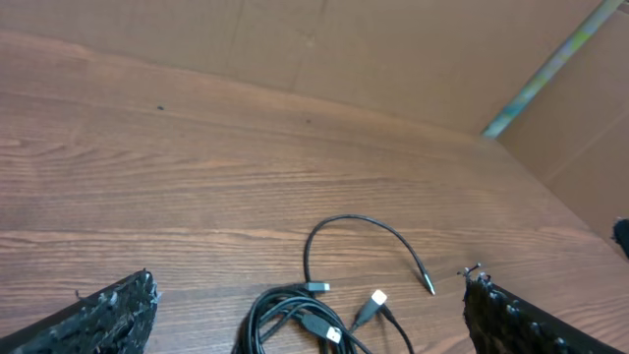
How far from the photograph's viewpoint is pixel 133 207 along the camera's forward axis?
1.115 feet

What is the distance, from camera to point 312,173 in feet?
1.672

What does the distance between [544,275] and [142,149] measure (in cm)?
68.3

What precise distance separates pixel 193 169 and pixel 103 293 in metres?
0.360

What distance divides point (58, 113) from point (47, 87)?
6.0cm

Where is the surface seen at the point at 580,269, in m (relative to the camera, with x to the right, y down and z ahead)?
(0.532, 0.185, 0.634)

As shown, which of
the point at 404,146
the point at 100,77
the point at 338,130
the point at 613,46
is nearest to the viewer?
the point at 100,77

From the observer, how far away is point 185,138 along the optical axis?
452 millimetres

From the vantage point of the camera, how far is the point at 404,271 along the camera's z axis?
1.422 feet

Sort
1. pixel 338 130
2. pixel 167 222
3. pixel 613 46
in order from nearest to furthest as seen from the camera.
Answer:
pixel 167 222 < pixel 338 130 < pixel 613 46

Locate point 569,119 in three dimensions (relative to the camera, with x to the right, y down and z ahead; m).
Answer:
(0.700, -0.160, 0.870)

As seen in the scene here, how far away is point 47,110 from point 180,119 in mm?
155

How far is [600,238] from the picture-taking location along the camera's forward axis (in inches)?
31.15

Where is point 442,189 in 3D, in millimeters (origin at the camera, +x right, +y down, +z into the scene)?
(258, 24, 646)

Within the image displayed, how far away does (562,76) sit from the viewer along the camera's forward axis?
2.928ft

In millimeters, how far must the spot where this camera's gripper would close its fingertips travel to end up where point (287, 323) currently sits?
249

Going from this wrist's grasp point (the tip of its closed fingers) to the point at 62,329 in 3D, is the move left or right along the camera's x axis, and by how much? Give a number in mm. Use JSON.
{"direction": "left", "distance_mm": 47}

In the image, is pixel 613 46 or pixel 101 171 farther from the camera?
pixel 613 46

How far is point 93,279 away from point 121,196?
0.326 ft

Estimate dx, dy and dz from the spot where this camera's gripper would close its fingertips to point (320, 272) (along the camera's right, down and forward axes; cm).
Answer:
(0.7, 7.8, 28.1)

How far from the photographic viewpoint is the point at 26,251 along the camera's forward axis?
0.269m

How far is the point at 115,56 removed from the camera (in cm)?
53.1

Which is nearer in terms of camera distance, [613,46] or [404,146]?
[404,146]

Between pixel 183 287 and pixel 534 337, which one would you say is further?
pixel 183 287

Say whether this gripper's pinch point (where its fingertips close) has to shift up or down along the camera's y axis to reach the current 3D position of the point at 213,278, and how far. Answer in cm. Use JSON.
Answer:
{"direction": "down", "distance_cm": 6.7}

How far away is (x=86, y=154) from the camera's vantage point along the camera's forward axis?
1.200 ft

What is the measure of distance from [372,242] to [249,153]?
224mm
